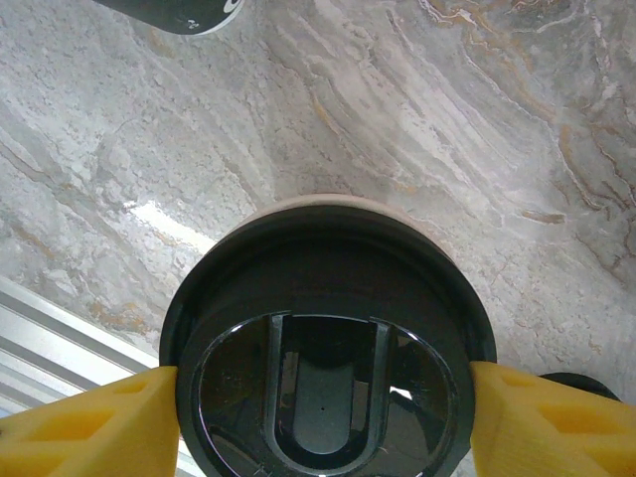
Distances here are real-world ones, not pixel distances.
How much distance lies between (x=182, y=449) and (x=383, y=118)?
9.93 inches

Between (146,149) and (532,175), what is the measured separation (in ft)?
0.702

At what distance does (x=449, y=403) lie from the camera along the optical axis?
0.086 metres

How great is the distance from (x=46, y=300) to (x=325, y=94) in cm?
21.1

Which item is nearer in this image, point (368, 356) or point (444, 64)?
point (368, 356)

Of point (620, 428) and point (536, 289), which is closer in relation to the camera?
point (620, 428)

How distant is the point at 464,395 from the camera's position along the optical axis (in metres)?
0.084

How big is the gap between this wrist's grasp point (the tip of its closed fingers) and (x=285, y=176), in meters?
0.143

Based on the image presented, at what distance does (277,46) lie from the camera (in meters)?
0.200

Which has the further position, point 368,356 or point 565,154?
point 565,154

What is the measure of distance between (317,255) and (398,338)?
25 mm

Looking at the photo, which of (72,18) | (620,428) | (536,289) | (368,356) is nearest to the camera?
(620,428)

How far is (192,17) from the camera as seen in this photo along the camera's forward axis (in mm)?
162

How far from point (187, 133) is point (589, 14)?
8.49 inches

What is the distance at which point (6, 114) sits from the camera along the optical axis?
21.2 cm

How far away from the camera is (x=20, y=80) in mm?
208

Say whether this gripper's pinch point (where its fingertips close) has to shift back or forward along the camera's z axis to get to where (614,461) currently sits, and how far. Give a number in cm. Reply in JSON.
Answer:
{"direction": "back", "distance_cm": 3.5}

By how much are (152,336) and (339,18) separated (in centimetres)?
21.4

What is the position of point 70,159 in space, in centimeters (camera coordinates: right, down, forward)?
(-14.1, -4.5, 21.8)

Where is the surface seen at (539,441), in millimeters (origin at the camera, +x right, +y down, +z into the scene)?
(35, 33, 62)

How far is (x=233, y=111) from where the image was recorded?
0.209m

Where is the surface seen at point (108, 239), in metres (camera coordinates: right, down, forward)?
(-0.125, 0.001, 0.229)

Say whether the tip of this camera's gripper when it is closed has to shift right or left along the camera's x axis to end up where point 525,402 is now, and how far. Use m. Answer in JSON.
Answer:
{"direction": "right", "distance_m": 0.037}

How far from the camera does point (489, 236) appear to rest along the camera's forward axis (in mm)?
221

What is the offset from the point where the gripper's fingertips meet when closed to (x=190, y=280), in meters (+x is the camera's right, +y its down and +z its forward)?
(-0.033, -0.025, 0.002)

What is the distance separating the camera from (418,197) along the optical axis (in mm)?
217

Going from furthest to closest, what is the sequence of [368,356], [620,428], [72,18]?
[72,18], [368,356], [620,428]
